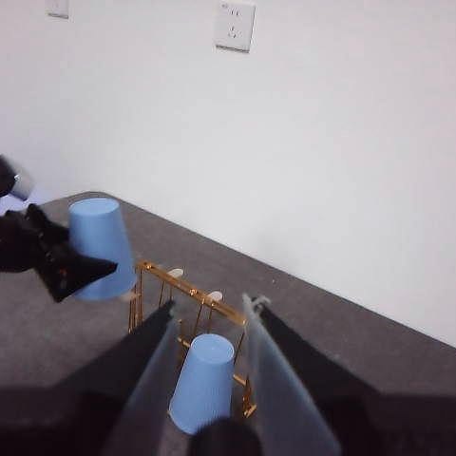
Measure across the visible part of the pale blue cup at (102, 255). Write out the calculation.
True size ≈ 11.0 cm
Edge pixels: (97, 197), (106, 298)
Size in pixels = sqrt((106 - 97)^2 + (298 - 197)^2) = 101 px
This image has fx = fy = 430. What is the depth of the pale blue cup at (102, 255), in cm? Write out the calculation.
Distance = focal length * true size / size in pixels = 430 * 11.0 / 101 = 46.8 cm
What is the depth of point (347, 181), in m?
0.861
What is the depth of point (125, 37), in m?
1.021
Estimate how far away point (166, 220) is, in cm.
115.9
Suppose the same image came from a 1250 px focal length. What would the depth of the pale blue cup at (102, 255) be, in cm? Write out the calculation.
Distance = focal length * true size / size in pixels = 1250 * 11.0 / 101 = 136.1 cm
